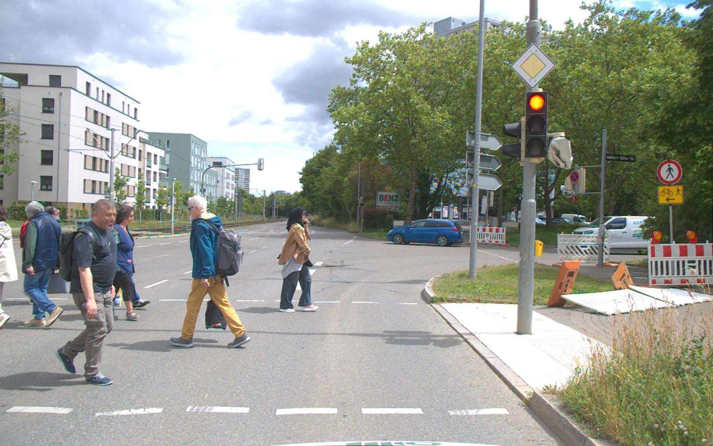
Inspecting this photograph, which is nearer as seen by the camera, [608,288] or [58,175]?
[608,288]

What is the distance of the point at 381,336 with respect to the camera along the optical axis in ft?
26.0

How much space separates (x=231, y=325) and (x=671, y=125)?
1359 centimetres

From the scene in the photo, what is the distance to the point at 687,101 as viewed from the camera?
1574cm

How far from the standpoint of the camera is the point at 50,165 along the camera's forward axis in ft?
230

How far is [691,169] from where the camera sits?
67.2ft

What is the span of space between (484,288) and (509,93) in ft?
91.9

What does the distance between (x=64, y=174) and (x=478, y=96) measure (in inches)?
2658

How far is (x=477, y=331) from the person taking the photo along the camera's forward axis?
8128mm

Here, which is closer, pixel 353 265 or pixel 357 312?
pixel 357 312

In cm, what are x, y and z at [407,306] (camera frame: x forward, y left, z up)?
(1069, -80, -147)

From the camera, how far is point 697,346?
4541 millimetres

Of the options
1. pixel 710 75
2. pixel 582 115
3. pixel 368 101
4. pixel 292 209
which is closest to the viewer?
pixel 292 209

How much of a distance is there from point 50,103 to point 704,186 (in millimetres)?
70519

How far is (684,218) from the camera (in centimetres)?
1847

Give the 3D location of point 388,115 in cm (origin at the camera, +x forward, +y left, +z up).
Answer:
(4658, -200, 768)

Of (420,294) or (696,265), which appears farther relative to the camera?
(696,265)

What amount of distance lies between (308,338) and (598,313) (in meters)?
5.25

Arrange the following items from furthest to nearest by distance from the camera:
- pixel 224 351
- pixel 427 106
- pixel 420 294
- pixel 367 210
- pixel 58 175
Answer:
pixel 58 175, pixel 367 210, pixel 427 106, pixel 420 294, pixel 224 351

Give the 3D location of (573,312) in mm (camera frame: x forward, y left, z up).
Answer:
(10160, -3577, -1495)

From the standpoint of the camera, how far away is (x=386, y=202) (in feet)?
182

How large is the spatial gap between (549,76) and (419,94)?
35.0m

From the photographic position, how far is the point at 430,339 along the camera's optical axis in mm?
7699
